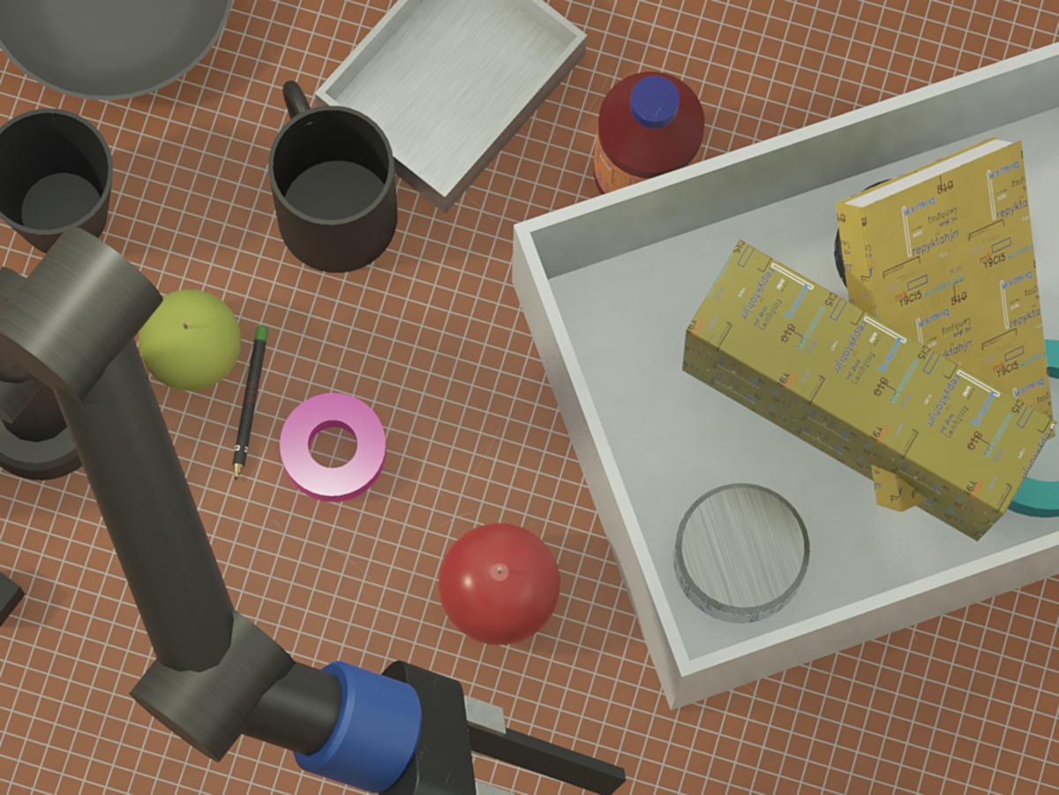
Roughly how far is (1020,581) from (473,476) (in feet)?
1.163

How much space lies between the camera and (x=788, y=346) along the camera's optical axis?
6.601 ft

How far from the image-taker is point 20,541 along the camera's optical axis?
2.162 meters

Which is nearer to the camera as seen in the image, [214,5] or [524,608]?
[524,608]

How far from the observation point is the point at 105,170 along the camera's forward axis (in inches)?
85.07

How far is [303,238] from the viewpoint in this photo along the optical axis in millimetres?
2154

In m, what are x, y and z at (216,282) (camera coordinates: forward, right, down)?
(2.208, -0.204, -0.075)

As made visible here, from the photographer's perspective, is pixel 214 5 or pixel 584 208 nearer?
pixel 584 208

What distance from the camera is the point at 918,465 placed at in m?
2.004

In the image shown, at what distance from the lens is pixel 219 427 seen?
2183 mm

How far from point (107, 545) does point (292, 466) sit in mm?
129

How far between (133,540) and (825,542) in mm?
539

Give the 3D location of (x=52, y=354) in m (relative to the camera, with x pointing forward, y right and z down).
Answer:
(1.732, -0.244, -0.022)

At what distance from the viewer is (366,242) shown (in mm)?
2167

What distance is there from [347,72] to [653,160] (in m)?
0.227

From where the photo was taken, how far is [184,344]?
2.136 metres

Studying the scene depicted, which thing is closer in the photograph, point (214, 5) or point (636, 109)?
point (636, 109)
